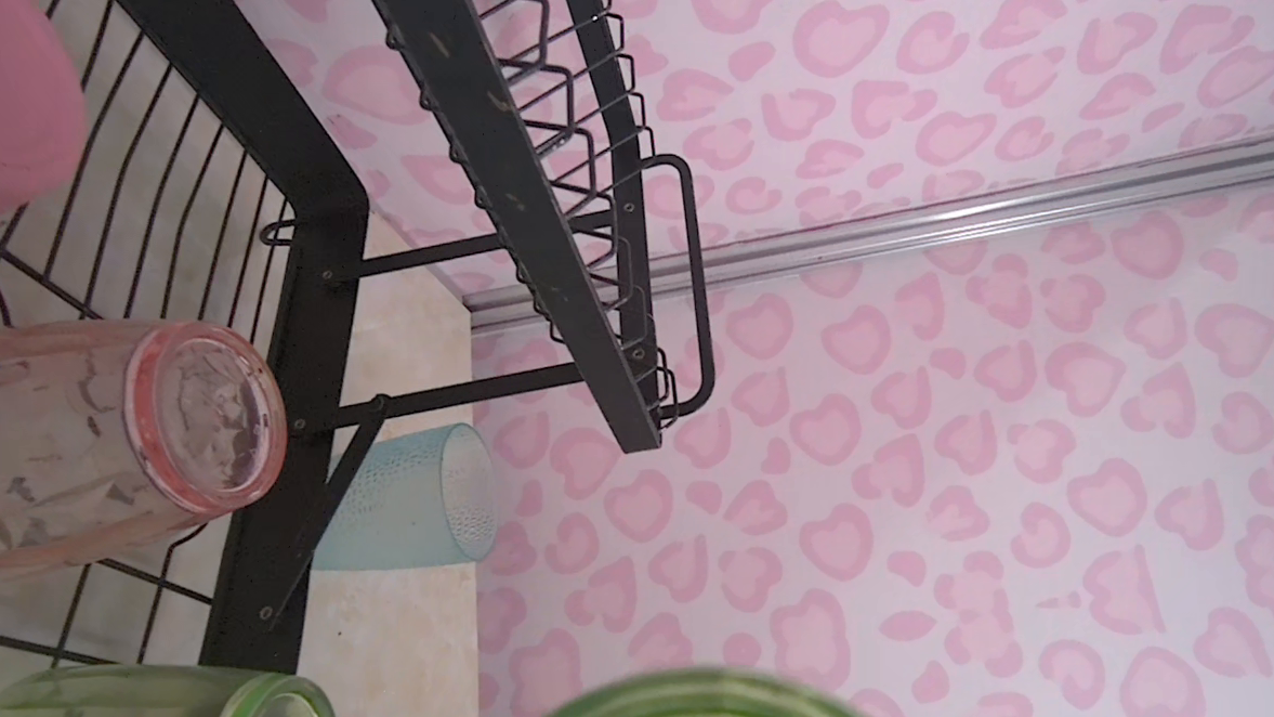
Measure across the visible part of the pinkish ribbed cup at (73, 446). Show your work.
True size: about 7.6 cm
Edges: (54, 323), (92, 563)
Size in the image = sqrt((92 - 54)^2 + (563 - 323)^2) = 243 px
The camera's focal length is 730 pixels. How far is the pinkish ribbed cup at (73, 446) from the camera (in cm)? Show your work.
Distance from the camera = focal length * true size / size in the image = 730 * 7.6 / 243 = 22.8 cm
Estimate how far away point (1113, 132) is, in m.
0.705
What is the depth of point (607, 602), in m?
0.737
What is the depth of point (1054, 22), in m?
0.575
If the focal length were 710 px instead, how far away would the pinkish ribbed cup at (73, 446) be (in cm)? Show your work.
Distance from the camera = focal length * true size / size in the image = 710 * 7.6 / 243 = 22.2 cm
